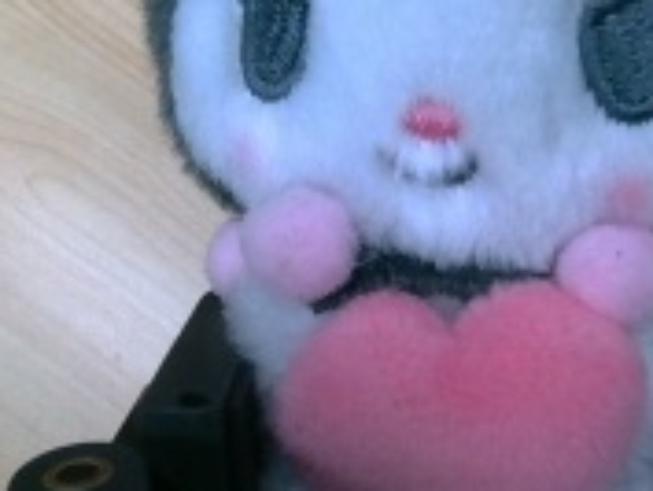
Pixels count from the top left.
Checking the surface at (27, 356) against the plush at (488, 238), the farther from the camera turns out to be the surface at (27, 356).
